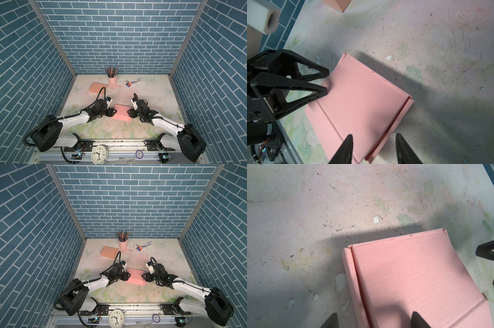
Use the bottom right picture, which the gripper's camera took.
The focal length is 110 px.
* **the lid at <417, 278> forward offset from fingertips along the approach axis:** 33 millimeters
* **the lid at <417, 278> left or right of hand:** right
